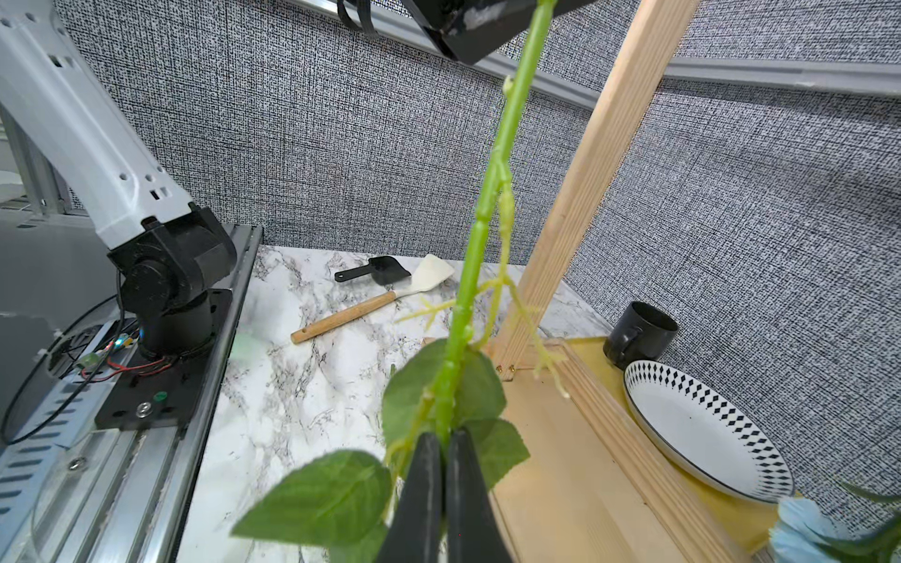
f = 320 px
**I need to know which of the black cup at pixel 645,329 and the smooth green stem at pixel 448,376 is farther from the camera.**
It would be the black cup.

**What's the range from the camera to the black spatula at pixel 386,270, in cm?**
The depth is 59.9 cm.

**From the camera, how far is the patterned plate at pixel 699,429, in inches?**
18.6 in, roughly.

